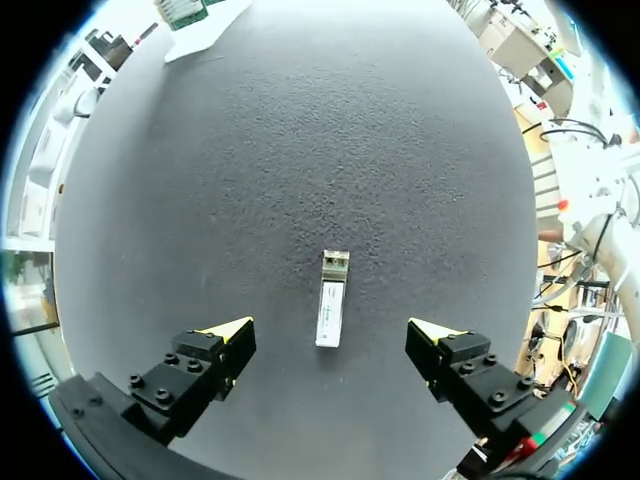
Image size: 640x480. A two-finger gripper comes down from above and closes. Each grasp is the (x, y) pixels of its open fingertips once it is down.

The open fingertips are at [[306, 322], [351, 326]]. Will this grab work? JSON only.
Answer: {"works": true}

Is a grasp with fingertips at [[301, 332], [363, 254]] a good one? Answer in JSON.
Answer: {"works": false, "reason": "slips"}

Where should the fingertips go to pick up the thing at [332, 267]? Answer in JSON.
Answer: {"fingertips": [[279, 280], [381, 309]]}

